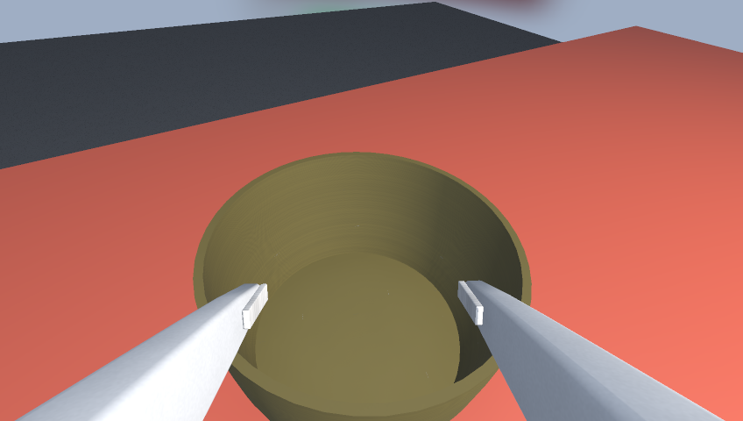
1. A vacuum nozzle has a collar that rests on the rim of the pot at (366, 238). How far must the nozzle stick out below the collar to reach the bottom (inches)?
3.9
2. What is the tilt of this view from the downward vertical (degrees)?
48
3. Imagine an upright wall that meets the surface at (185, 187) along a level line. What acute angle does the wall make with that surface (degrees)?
90
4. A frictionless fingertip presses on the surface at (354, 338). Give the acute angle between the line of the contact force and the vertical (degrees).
0
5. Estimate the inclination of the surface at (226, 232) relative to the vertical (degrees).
0
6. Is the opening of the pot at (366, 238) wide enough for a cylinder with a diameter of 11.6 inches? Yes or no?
No.
